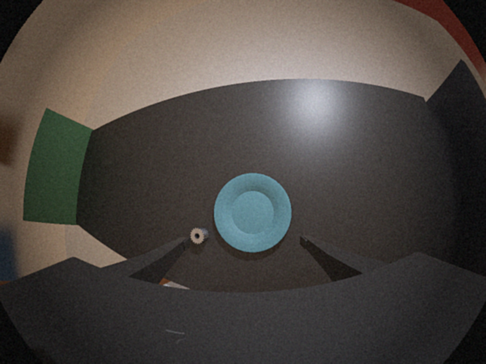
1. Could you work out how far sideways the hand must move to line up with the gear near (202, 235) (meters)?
Left: 0.080 m
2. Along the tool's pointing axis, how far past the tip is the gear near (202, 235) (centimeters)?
16.1 cm
